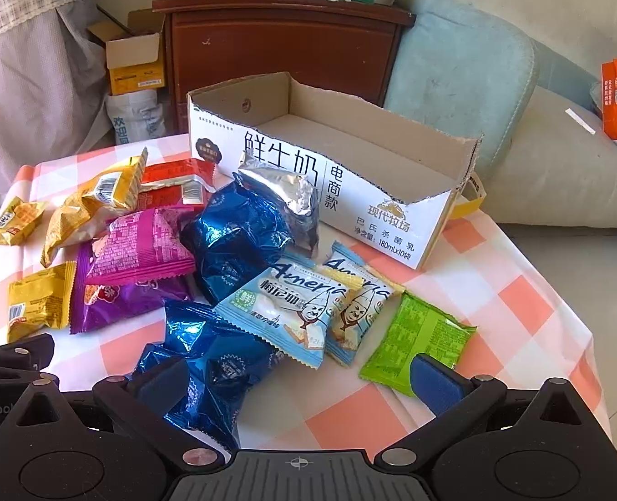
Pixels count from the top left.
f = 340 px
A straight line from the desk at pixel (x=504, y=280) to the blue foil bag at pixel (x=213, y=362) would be 29.3 cm long.
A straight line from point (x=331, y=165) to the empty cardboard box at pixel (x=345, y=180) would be 1.7 cm long.
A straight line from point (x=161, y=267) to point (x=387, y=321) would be 17.0 cm long.
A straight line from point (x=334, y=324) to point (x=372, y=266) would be 8.1 cm long.
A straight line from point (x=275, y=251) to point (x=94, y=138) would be 69.3 cm long.
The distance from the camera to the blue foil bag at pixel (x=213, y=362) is 16.7 cm.
